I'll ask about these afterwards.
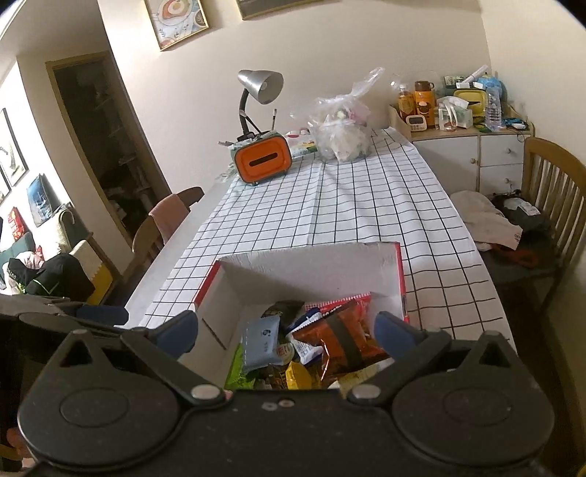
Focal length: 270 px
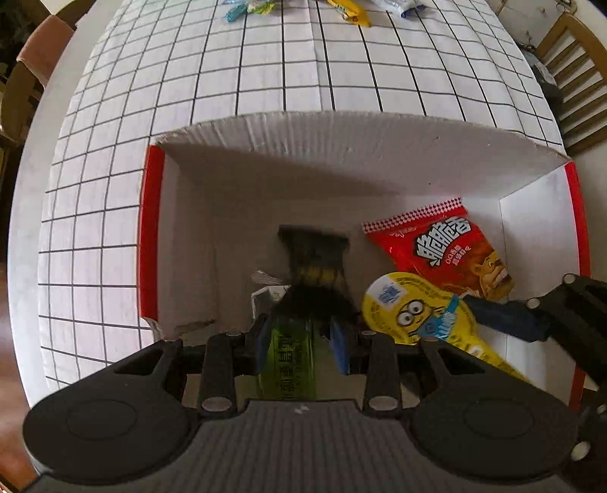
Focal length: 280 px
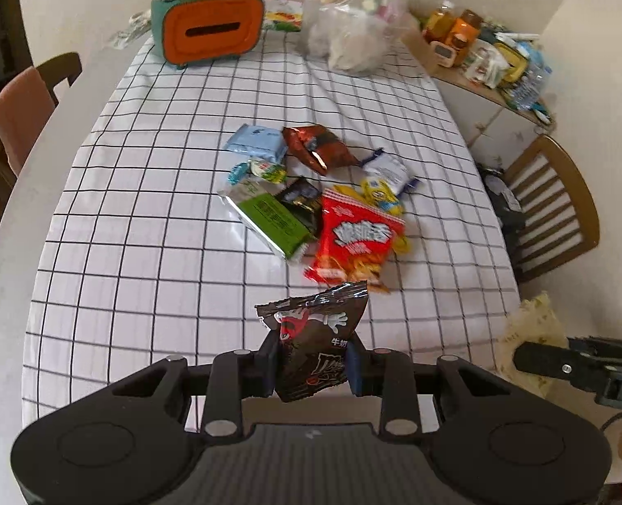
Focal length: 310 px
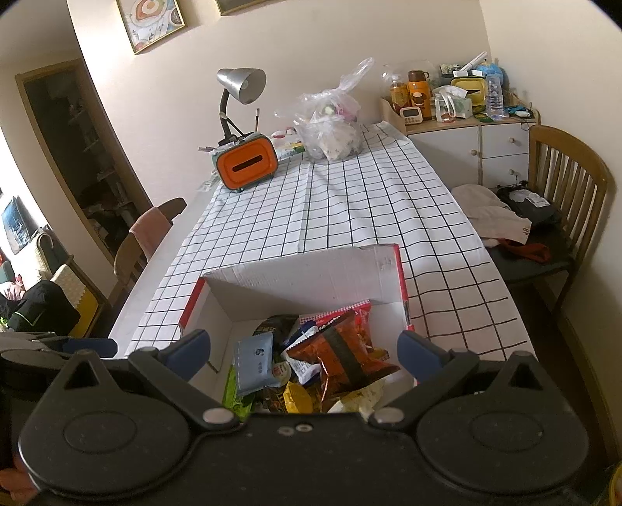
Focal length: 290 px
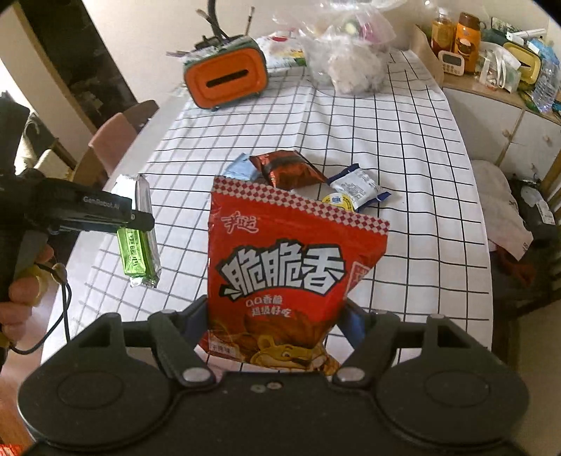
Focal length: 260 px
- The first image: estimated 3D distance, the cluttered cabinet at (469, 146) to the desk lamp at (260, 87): 81 centimetres.
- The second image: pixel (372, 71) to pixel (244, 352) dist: 30 centimetres.
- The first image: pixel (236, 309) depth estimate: 46 centimetres.
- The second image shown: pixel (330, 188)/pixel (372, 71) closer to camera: Pixel (330, 188).
